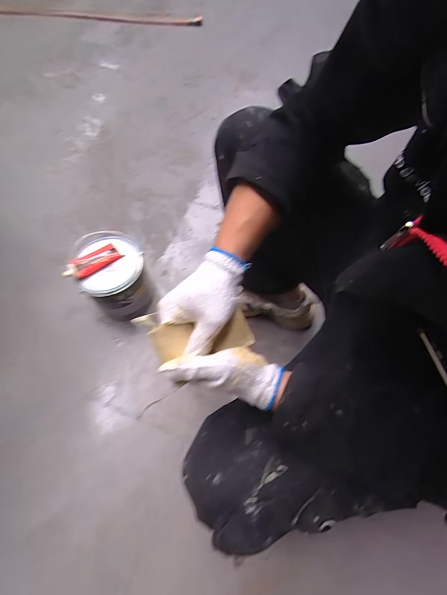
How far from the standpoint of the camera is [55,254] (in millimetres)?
901

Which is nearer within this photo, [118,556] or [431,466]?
[431,466]

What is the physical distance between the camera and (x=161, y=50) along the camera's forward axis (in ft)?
4.03

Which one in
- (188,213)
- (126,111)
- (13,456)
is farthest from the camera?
(126,111)

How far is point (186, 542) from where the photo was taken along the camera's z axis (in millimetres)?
648

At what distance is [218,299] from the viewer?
1.214 ft

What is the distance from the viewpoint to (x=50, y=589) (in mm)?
603

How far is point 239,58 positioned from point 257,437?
4.447ft

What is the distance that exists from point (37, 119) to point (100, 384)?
3.267ft

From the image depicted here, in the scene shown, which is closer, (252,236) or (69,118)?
(252,236)

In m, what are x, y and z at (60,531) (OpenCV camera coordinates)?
(-0.328, 0.471, 0.641)

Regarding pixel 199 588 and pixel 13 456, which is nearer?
pixel 199 588

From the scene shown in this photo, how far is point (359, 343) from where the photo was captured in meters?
0.43

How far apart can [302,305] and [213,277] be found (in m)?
0.41

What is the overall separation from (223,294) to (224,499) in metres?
0.29

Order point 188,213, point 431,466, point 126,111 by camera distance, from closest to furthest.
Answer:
point 431,466 → point 188,213 → point 126,111

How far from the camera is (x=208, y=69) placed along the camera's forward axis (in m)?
1.20

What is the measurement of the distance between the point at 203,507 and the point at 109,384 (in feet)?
1.30

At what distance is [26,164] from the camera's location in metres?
1.04

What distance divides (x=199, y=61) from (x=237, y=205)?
113.6 centimetres

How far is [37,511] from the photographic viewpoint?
25.67 inches

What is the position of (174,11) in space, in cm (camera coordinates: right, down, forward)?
(-19.8, -115.0, 128.0)

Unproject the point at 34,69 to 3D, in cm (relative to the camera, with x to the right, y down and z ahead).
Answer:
(-73.1, -88.5, 123.7)
